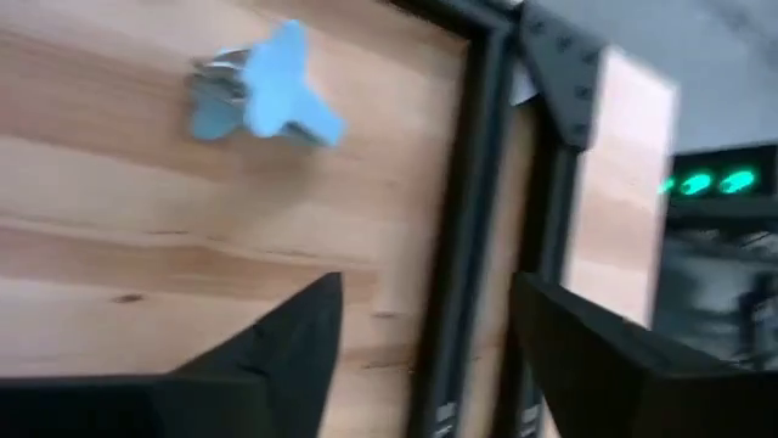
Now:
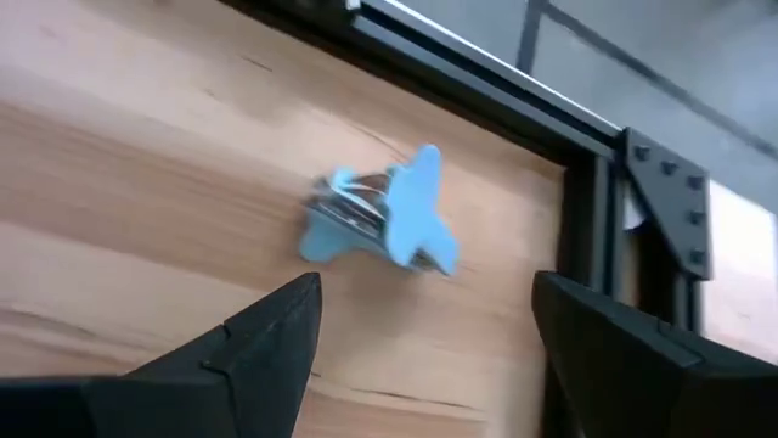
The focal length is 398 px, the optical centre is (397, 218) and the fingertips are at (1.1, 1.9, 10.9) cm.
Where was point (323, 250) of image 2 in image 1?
[213, 128]
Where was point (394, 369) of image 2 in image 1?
[295, 232]
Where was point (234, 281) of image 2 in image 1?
[133, 161]
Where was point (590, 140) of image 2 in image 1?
[484, 14]
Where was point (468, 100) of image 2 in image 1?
out of view
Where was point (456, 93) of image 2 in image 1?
out of view
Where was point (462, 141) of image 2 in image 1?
[354, 16]
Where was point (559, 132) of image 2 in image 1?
[452, 5]
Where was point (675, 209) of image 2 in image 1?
[565, 84]
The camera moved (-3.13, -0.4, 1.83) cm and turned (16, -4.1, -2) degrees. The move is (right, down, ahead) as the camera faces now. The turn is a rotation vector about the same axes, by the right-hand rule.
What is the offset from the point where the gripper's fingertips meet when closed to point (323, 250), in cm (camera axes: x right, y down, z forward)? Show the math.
In image 1: (213, 128)
Lens distortion: small
Corrected for the turn = (213, 128) rotated by (-16, 4.1, 2) degrees = (252, 236)
Parallax in x = 252 − 323 = -71 px
Pixels from centre = 252 − 397 = -145 px
Depth = (focal length × move right − pixels from centre × move ahead) / parallax = (398 × (-3.13) − (-145) × 1.83) / (-71) = (-1245.74 − (-265.35)) / (-71) = -980.39 / (-71) = 13.8 cm
Right of the camera = (x − centre x) × depth / focal length = (323 − 397) × 13.8 / 398 = -2.6 cm
Down from the camera = (y − centre y) × depth / focal length = (250 − 218) × 13.8 / 398 = 1.1 cm
From the fingertips = (right, down, depth) − fingertips = (-2.6, 1.1, 13.8) − (1.1, 1.9, 10.9) = (-3.7, -0.8, 2.9) cm
Is that point where the fingertips would close? no
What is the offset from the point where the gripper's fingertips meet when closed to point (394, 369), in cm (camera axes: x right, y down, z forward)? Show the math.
In image 1: (295, 232)
Lens distortion: small
Corrected for the turn = (295, 232) rotated by (-16, 4.1, 2) degrees = (318, 343)
Parallax in x = 318 − 394 = -76 px
Pixels from centre = 318 − 397 = -79 px
Depth = (focal length × move right − pixels from centre × move ahead) / parallax = (398 × (-3.13) − (-79) × 1.83) / (-76) = (-1245.74 − (-144.57)) / (-76) = -1101.17 / (-76) = 14.5 cm
Right of the camera = (x − centre x) × depth / focal length = (394 − 397) × 14.5 / 398 = -0.1 cm
Down from the camera = (y − centre y) × depth / focal length = (369 − 218) × 14.5 / 398 = 5.5 cm
From the fingertips = (right, down, depth) − fingertips = (-0.1, 5.5, 14.5) − (1.1, 1.9, 10.9) = (-1.2, 3.6, 3.6) cm
Is that point where the fingertips would close? no
